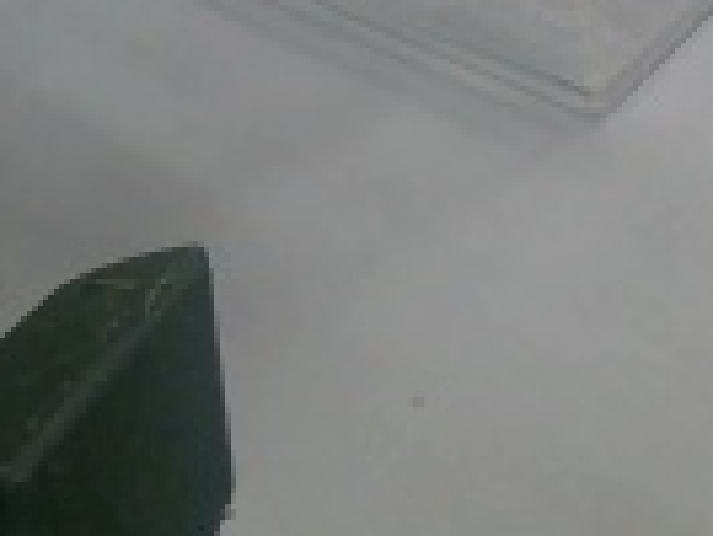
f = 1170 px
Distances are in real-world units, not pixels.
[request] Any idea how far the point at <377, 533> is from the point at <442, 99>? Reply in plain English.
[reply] Roughly 112 mm.
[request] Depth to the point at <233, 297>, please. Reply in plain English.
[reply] Depth: 247 mm.
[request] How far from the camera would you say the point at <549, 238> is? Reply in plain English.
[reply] 236 mm, roughly.
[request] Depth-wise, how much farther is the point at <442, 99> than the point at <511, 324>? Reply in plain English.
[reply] Estimated 49 mm.
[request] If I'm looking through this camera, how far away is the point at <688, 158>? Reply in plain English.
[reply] About 242 mm.
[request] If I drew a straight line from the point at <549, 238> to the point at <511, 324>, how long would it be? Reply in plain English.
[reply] 23 mm or so.
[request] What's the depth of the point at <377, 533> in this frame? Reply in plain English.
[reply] 201 mm or so.
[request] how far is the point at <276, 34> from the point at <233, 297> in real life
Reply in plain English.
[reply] Straight line: 87 mm.
